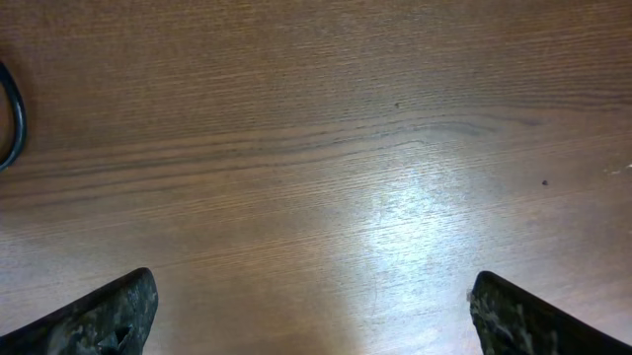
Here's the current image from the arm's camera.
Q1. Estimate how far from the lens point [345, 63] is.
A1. About 21.8 cm

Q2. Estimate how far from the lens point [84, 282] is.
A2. About 25.4 cm

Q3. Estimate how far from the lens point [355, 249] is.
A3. About 28.7 cm

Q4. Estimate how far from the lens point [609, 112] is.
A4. About 27.2 cm

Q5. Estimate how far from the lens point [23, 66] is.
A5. About 18.7 cm

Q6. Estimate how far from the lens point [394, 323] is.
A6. About 33.7 cm

